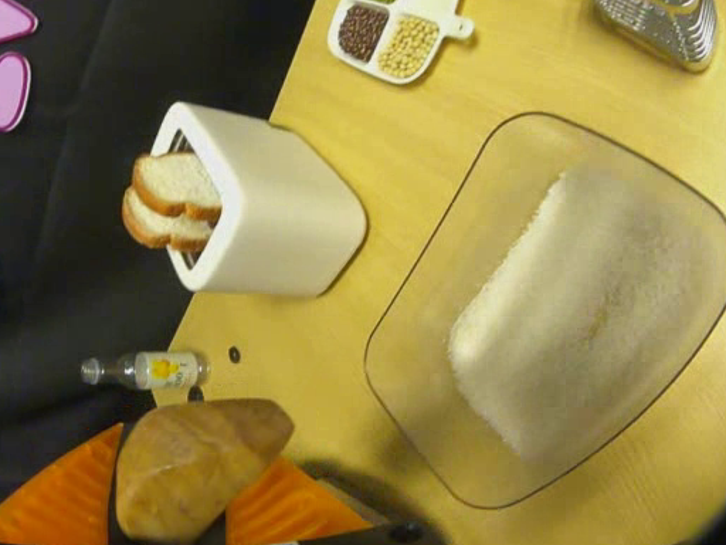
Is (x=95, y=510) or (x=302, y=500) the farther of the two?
(x=302, y=500)

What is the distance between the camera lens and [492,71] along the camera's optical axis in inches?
15.27

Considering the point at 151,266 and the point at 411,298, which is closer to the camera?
the point at 411,298

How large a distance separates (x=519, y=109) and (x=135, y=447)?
0.41m

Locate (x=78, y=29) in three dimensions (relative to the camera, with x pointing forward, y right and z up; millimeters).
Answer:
(424, -338, 367)

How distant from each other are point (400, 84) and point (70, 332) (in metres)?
0.68

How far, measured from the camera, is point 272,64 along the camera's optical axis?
63.1cm

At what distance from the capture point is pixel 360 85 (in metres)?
0.50

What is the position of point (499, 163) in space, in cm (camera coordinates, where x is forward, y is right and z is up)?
(39.6, 13.4, 10.3)

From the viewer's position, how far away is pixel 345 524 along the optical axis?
0.329ft

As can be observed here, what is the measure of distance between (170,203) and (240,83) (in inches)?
14.30

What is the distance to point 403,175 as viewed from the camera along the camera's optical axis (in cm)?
46.8

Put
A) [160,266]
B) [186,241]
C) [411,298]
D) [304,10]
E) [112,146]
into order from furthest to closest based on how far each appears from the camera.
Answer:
[160,266], [304,10], [112,146], [411,298], [186,241]

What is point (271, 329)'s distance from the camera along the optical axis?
0.59 metres

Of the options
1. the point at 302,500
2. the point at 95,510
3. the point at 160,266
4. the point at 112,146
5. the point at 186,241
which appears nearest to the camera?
the point at 95,510

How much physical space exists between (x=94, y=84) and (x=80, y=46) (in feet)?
0.22

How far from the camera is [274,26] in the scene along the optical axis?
1.965 feet

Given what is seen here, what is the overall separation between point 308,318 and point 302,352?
0.159 feet

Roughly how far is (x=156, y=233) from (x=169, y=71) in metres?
0.33

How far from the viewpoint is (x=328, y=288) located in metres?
0.53

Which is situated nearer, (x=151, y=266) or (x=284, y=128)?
(x=284, y=128)

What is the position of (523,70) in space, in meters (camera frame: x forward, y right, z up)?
(0.366, 0.171, 0.192)

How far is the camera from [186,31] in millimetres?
520
